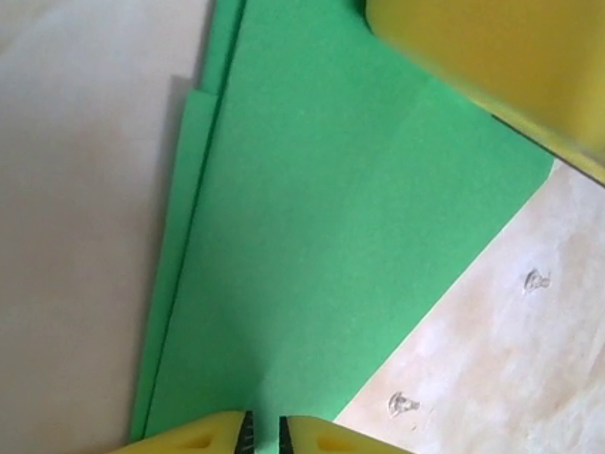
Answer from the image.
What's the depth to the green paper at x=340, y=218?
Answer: about 3.7 inches
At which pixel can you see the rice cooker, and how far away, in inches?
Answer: The camera can't see the rice cooker from here.
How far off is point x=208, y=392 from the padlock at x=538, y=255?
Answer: I can't see the padlock here.
